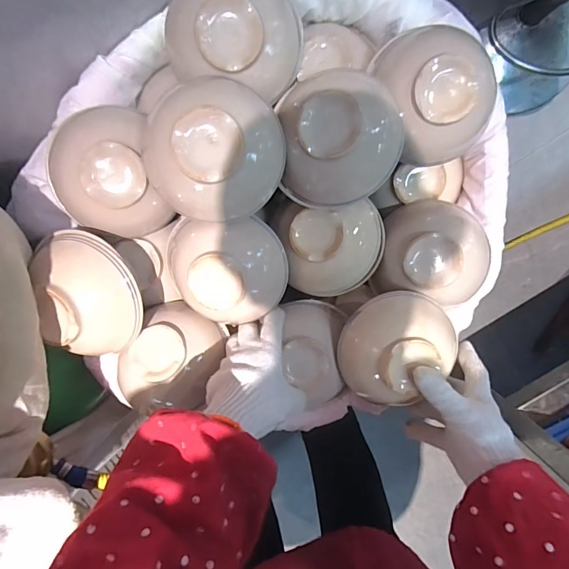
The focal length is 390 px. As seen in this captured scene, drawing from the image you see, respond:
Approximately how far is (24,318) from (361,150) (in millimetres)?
374

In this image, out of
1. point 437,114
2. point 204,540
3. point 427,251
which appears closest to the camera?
point 204,540

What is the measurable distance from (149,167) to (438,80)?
0.999 ft

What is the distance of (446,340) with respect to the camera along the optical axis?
447mm

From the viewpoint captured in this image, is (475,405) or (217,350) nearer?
(475,405)

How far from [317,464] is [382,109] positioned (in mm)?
626

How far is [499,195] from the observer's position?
0.48m

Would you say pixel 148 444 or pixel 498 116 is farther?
pixel 498 116

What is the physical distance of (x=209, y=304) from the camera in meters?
0.42

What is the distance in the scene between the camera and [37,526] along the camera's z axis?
1.233 feet

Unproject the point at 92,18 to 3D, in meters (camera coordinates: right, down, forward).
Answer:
(-0.200, -0.276, 0.400)

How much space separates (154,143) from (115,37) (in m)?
0.17

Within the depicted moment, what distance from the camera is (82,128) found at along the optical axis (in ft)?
1.36

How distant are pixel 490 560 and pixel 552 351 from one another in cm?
92.8

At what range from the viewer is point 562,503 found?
0.32 m

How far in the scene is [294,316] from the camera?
0.49 m

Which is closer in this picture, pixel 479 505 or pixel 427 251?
pixel 479 505

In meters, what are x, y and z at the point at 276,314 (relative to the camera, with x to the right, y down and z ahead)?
(-0.010, 0.036, 0.467)

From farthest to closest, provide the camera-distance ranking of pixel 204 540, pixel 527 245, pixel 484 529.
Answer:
pixel 527 245, pixel 484 529, pixel 204 540

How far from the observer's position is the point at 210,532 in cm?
28.1

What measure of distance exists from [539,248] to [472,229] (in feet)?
2.29

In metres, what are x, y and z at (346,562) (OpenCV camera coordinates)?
(0.076, 0.345, 0.479)

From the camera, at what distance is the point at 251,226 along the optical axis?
0.44 meters
